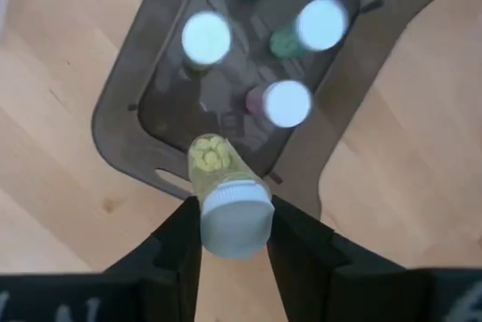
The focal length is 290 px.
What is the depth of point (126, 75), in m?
0.22
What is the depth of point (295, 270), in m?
0.07
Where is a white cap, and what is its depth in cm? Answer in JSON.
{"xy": [236, 216], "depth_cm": 9.1}
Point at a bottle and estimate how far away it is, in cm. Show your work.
Position in the image: (233, 193)
Endpoints: (199, 201), (267, 188)
Span in pixels = sqrt((267 - 199)^2 + (201 - 188)^2) = 69 px
Real span: about 2.3 cm
Depth = focal length * real span / span in pixels = 290 * 2.3 / 69 = 9.7 cm
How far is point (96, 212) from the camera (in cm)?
24.2
